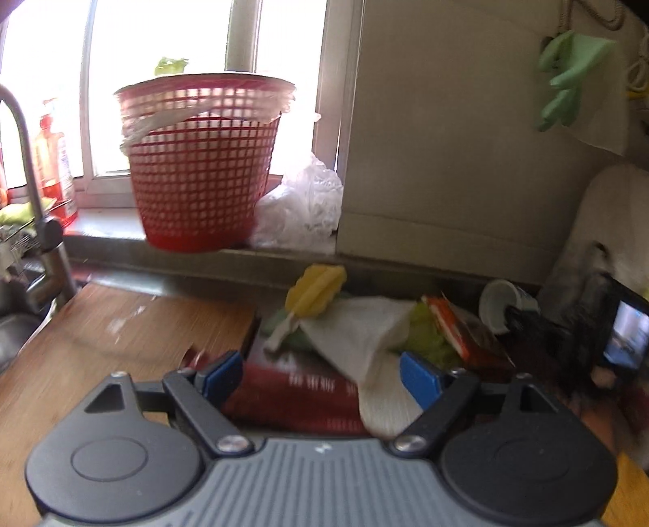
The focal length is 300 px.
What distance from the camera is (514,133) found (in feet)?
0.894

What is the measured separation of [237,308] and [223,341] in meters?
0.059

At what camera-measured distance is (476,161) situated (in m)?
0.302

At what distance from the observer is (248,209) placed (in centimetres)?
35.5

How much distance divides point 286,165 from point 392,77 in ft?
0.615

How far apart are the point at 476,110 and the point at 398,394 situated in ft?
1.018

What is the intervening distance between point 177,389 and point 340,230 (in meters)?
0.314

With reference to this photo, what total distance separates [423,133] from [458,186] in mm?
77

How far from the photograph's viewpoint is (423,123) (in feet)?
0.946

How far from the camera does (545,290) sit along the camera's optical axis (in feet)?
1.081

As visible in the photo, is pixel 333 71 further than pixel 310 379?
Yes

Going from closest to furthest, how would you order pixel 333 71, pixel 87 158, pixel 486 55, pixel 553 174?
pixel 486 55 < pixel 553 174 < pixel 333 71 < pixel 87 158

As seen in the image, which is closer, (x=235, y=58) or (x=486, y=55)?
(x=486, y=55)

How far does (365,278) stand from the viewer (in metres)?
0.384

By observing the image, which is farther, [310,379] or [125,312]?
[125,312]

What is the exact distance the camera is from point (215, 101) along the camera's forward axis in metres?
0.246

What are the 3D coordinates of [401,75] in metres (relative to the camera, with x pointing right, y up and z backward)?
(0.084, 0.223, -0.261)

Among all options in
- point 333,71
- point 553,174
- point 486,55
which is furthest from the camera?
point 333,71

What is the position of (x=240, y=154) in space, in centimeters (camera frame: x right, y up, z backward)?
(-9.1, 14.1, -30.2)

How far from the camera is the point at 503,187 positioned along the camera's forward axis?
1.029ft

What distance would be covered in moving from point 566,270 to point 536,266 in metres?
0.075

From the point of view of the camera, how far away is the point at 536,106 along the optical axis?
245mm

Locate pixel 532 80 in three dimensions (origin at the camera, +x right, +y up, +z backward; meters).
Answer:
(0.242, 0.235, -0.227)
